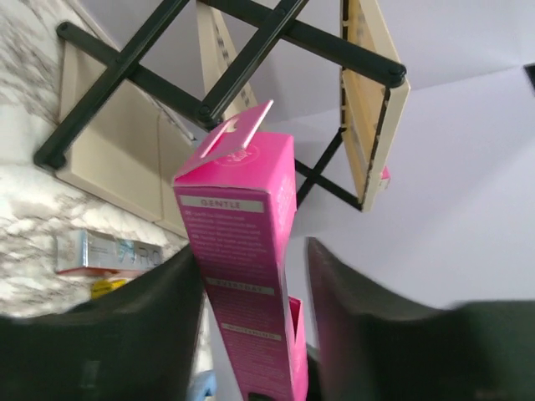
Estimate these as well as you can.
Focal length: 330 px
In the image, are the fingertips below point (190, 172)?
Yes.
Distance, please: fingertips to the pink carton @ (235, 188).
Approximately 0.061 m.
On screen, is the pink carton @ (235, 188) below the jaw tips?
No.
